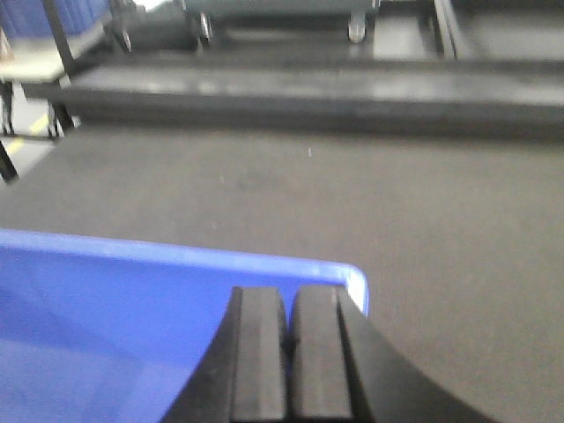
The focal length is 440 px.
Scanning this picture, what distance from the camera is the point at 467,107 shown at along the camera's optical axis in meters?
0.798

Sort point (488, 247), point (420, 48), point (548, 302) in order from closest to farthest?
point (548, 302)
point (488, 247)
point (420, 48)

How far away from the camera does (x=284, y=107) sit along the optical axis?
0.873 metres

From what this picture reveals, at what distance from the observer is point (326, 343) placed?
0.297 feet

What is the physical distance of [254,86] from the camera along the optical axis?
968 millimetres

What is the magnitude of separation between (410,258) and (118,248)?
0.388m

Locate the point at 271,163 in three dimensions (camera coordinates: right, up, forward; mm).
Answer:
(-18, 64, 824)

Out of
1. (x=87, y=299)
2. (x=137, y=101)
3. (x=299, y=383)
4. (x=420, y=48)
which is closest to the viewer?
(x=299, y=383)

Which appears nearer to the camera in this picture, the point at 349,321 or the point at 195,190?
the point at 349,321

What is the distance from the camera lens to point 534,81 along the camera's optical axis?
0.909 meters

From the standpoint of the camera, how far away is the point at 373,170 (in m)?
0.779

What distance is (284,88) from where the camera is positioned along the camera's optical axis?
3.116ft

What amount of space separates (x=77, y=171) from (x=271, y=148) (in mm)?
393

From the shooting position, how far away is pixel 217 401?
0.242 feet

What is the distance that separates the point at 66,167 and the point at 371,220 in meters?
0.625

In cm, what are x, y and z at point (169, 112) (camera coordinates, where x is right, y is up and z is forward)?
(-24.2, 18.5, 94.6)

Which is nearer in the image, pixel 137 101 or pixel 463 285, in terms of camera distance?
pixel 463 285

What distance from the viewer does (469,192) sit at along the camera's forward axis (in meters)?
0.715

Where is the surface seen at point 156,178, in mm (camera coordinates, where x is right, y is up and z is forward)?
(-235, 36, 822)

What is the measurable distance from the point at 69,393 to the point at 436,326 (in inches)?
16.80

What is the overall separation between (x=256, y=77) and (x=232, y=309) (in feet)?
3.196

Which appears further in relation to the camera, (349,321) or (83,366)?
(83,366)

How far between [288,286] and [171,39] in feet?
4.237
